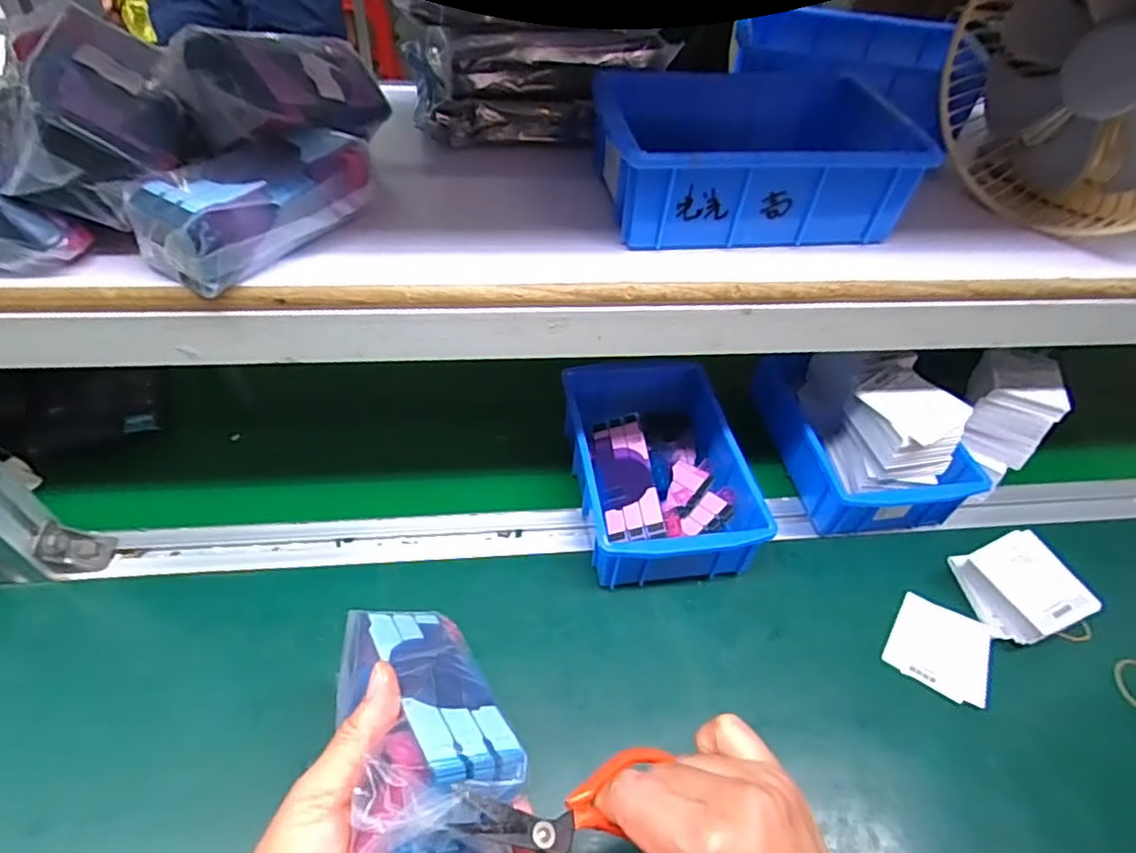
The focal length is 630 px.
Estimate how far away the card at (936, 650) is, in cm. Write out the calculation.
Edges: (890, 629), (989, 672)
Real span ≈ 8.1 cm
Apparent span = √((989 - 890)² + (672 - 629)²) = 108 px
Distance from the camera = focal length × real span / apparent span = 630 × 8.1 / 108 = 47.2 cm
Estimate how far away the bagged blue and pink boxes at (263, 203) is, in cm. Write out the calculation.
Edges: (136, 244), (371, 165)
Real span ≈ 14.0 cm
Apparent span = √((371 - 136)² + (244 - 165)²) = 248 px
Distance from the camera = focal length × real span / apparent span = 630 × 14.0 / 248 = 35.6 cm
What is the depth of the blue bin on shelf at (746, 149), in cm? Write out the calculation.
Edges: (597, 158), (944, 158)
Real span ≈ 23.8 cm
Apparent span = 944 - 597 = 347 px
Distance from the camera = focal length × real span / apparent span = 630 × 23.8 / 347 = 43.2 cm
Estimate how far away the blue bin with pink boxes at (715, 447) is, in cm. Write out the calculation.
Edges: (646, 362), (692, 578)
Real span ≈ 18.8 cm
Apparent span = √((692 - 646)² + (578 - 362)²) = 221 px
Distance from the camera = focal length × real span / apparent span = 630 × 18.8 / 221 = 53.6 cm
